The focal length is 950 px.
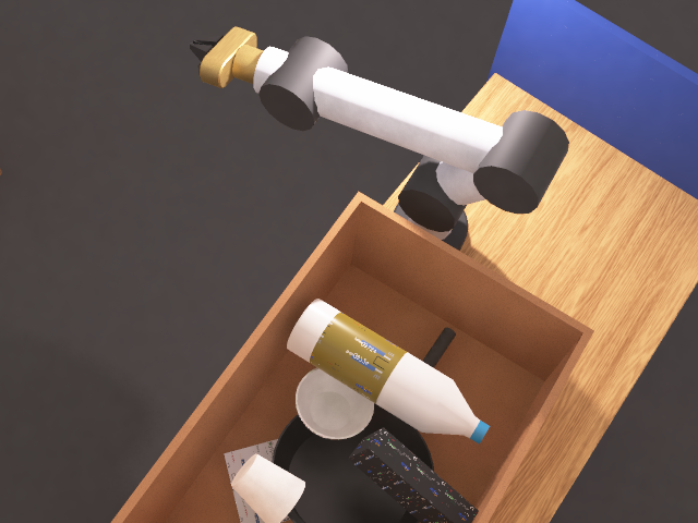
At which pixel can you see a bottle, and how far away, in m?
[383,373], 1.340 m

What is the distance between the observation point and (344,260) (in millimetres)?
1538

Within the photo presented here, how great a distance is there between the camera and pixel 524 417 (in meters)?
1.506

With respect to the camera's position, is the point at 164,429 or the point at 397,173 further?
the point at 397,173

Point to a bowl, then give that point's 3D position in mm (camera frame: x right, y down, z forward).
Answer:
[332,406], at (-25, 220, 1434)

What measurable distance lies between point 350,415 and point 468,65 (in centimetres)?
173.2

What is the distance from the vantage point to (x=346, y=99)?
1427mm

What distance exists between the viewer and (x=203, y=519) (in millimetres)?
1407

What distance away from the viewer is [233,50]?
4.938 ft

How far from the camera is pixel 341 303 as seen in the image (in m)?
1.571

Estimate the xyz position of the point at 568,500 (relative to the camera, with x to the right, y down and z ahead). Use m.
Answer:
(0.547, 0.596, 2.344)

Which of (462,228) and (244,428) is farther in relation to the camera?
(462,228)

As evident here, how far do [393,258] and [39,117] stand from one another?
1.596 metres

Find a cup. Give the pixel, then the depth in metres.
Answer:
(267, 488), 1.264 metres

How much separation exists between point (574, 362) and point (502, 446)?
0.234 m

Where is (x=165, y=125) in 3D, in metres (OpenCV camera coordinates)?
(-0.526, -0.389, 2.736)

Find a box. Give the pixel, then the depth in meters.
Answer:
[410, 481], 1.275 meters

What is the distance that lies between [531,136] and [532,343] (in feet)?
1.106

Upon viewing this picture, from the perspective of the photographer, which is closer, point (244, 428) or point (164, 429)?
point (244, 428)

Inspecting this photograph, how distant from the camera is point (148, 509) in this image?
127.2 centimetres

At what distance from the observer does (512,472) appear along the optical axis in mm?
1247
